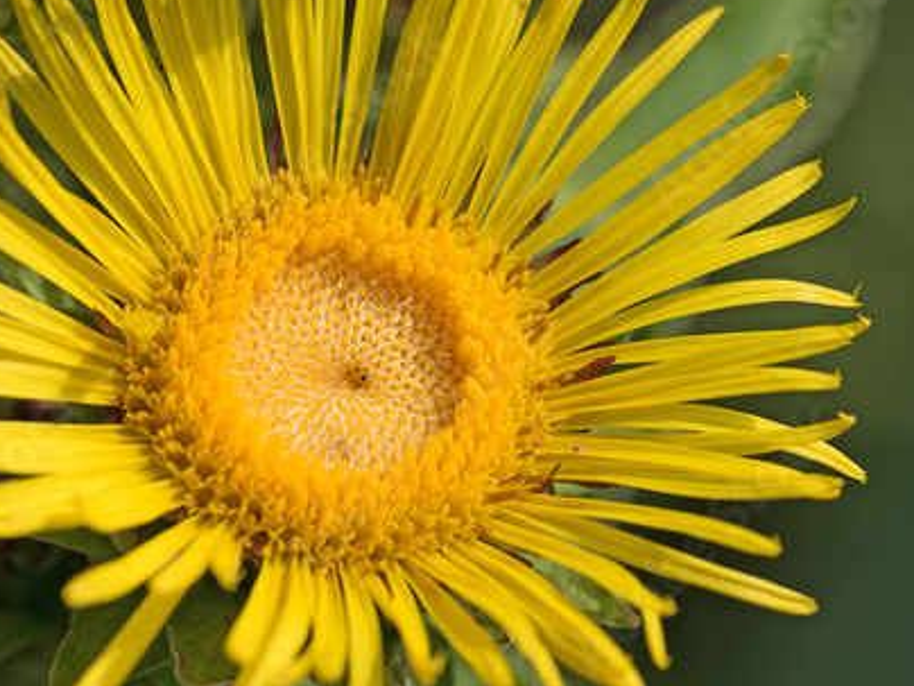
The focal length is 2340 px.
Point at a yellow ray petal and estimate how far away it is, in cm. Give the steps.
Location: (664, 560)
Edges: (510, 510), (813, 610)
Size in the image = √((813 - 510)² + (610 - 510)²) = 319 px
Real size ≈ 2.1 cm
Distance = focal length · real size / size in the image = 2340 · 2.1 / 319 = 15.4 cm
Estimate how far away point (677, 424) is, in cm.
16.7
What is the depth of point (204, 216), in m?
0.18
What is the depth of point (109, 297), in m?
0.18
